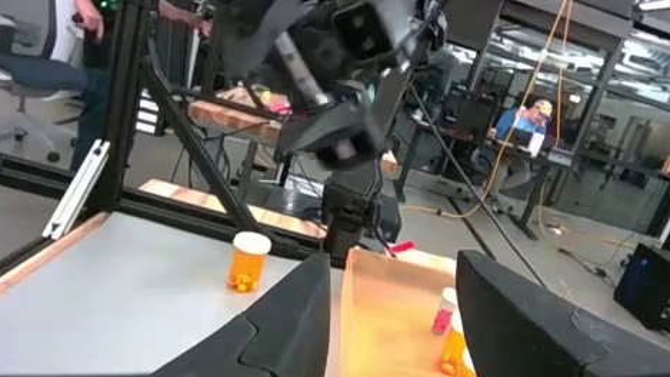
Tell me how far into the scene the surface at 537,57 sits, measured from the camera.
435 centimeters

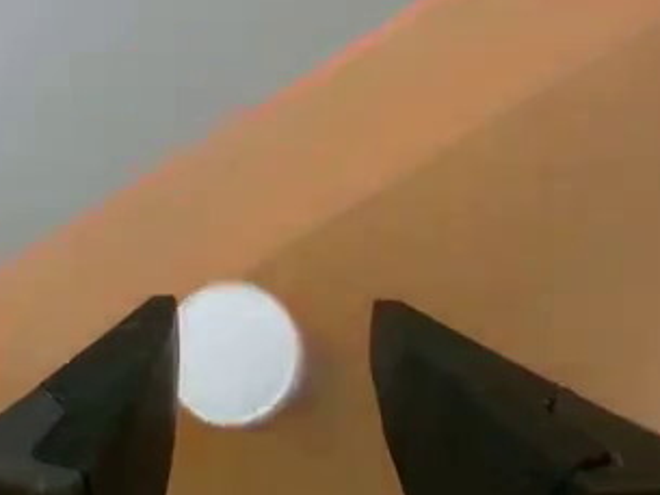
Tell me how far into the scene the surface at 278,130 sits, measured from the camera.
20 centimeters

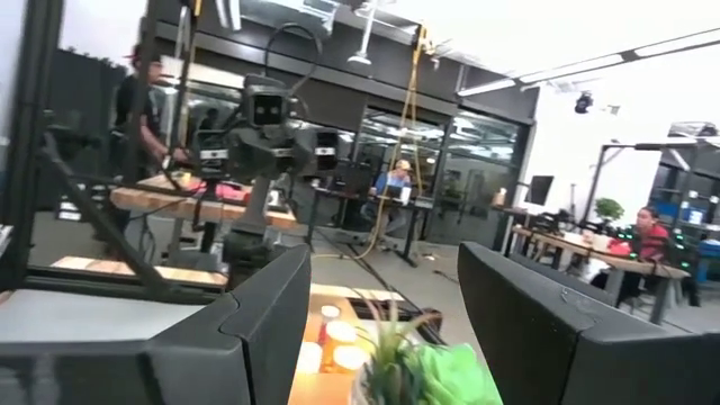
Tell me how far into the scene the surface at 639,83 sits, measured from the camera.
420 centimeters

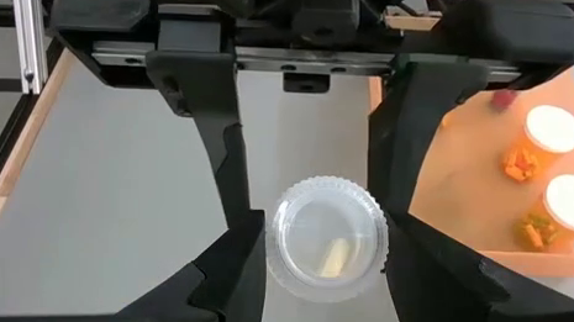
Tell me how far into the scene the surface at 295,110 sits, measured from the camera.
43 centimeters

